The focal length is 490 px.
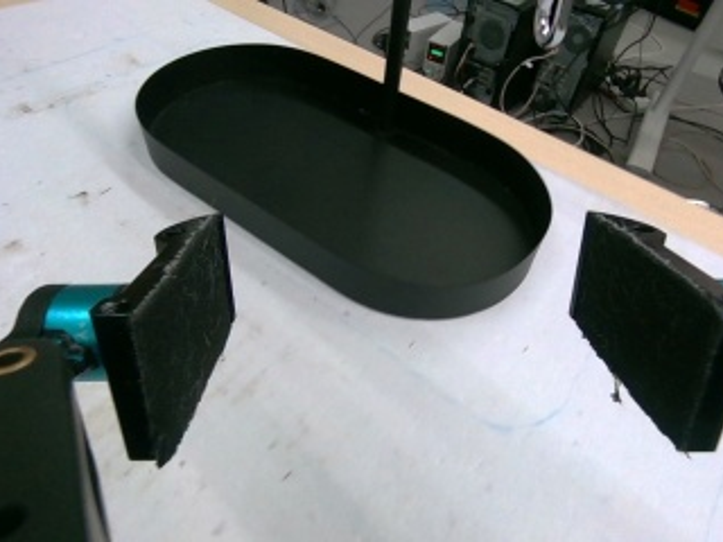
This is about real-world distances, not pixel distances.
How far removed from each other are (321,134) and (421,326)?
0.18 metres

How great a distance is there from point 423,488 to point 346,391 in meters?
0.06

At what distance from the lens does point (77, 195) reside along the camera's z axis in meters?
0.31

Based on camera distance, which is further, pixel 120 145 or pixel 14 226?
pixel 120 145

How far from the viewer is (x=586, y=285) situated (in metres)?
0.11

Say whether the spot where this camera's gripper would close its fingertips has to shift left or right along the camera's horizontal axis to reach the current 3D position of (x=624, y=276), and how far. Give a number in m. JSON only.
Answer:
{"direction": "right", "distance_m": 0.041}

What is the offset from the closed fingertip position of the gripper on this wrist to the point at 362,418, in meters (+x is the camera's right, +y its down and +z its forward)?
(-0.009, 0.062, 0.114)

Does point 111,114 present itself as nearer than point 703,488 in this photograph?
No

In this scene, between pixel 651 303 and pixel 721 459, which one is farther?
pixel 721 459

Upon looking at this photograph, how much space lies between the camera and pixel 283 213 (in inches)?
12.26

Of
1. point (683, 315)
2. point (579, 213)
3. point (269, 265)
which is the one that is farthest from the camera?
point (579, 213)

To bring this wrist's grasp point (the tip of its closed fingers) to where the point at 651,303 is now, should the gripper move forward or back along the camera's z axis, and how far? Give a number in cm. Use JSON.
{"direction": "back", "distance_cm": 2.7}

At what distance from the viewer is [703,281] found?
3.05 inches

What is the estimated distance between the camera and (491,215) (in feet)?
1.06

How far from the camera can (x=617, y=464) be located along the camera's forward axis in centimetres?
22.0

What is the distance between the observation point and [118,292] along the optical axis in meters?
0.08

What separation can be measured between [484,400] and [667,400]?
15.9 centimetres

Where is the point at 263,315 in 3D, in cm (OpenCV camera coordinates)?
(-5.2, 2.3, 26.0)

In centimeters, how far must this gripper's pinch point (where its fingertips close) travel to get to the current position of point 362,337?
14.5

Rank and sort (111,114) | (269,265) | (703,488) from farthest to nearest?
1. (111,114)
2. (269,265)
3. (703,488)

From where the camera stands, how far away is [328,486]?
20.5cm

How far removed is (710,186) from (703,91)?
0.54m

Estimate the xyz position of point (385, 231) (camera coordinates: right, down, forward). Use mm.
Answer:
(15, -25, 307)

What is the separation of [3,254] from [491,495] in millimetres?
285

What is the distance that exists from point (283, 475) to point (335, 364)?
0.190 feet

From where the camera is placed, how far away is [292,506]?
0.20 meters

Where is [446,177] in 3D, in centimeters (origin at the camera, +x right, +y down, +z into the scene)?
(6.0, -6.6, 34.6)
